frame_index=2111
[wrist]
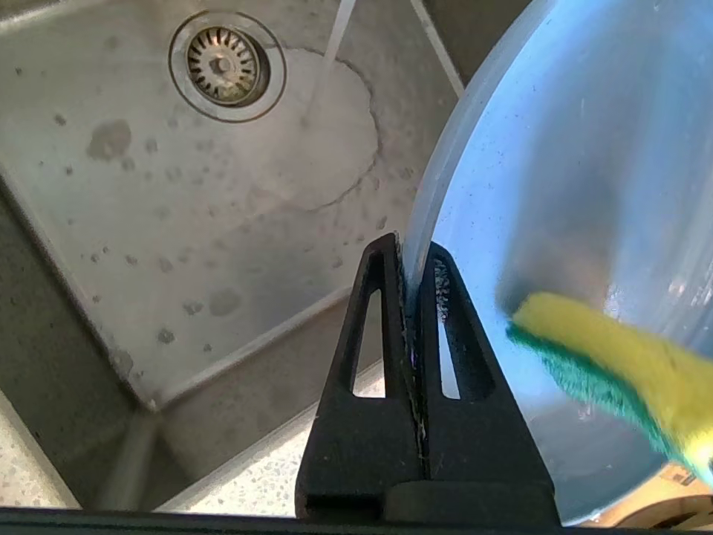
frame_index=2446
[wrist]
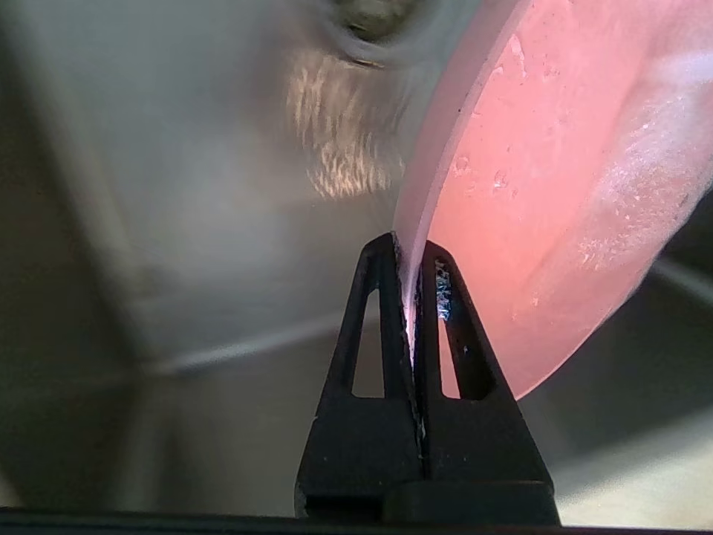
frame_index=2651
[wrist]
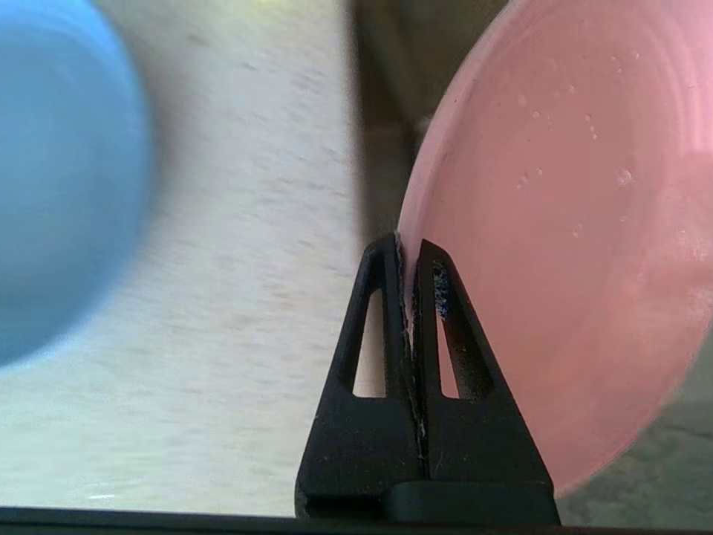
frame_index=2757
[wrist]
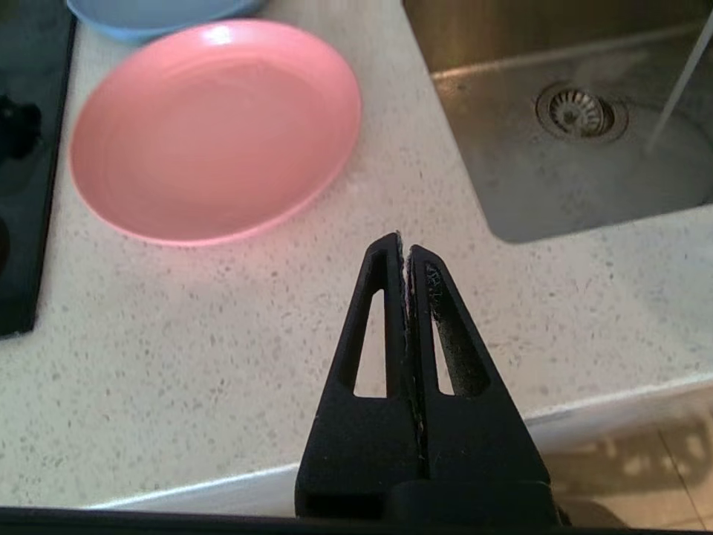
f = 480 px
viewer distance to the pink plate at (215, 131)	0.372 meters
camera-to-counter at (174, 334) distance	0.290 meters
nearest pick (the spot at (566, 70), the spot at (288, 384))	the spot at (288, 384)
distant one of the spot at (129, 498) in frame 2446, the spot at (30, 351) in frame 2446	the spot at (129, 498) in frame 2446
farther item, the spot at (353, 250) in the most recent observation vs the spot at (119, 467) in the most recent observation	the spot at (353, 250) in the most recent observation
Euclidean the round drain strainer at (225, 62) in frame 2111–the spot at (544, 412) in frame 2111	0.465 meters
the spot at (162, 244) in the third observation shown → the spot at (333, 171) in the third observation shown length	0.094 meters
